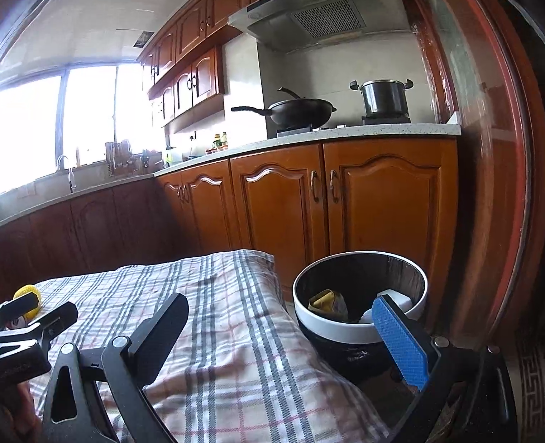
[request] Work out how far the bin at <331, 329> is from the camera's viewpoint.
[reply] I'd estimate 22.2 cm.
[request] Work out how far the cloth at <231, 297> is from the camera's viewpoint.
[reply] I'd estimate 32.8 cm.
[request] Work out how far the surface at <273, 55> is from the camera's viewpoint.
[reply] I'd estimate 115.7 cm.
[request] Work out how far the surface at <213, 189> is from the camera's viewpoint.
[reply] I'd estimate 110.9 cm.
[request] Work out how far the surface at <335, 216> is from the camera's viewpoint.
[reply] I'd estimate 75.3 cm.
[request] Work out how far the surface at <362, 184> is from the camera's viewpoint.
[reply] I'd estimate 66.9 cm.
